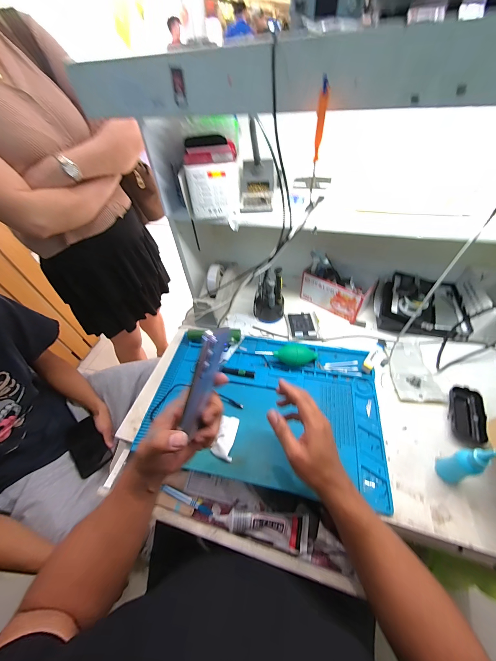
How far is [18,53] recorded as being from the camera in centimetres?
50.5

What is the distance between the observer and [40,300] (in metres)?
1.297

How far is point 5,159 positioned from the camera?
48.0 centimetres

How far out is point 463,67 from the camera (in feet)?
0.711

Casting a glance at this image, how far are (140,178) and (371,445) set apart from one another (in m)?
0.893

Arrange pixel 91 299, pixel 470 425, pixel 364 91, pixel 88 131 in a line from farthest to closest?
1. pixel 91 299
2. pixel 88 131
3. pixel 470 425
4. pixel 364 91

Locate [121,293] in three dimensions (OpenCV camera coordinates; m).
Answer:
(-0.415, -0.123, 0.783)

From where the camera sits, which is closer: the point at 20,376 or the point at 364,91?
the point at 364,91

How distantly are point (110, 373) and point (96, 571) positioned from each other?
560 millimetres

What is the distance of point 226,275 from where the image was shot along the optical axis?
2.253 ft

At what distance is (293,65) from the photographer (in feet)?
0.787

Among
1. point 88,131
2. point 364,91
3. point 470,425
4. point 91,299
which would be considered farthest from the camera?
point 91,299

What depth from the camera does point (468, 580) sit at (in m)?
0.634

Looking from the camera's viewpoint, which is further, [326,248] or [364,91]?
[326,248]

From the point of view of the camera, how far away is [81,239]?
636mm

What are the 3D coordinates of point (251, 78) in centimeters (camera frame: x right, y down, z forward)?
(0.3, -26.9, 25.5)

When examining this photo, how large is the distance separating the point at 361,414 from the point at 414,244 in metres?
0.469

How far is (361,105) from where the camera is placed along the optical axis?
254mm

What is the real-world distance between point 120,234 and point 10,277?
90.0cm

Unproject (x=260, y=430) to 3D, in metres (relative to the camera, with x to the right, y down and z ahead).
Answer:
(0.025, 0.204, 0.485)

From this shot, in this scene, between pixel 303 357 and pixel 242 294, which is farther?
pixel 242 294

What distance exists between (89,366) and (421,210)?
1.897 meters

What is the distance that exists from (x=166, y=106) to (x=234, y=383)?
47.7 cm
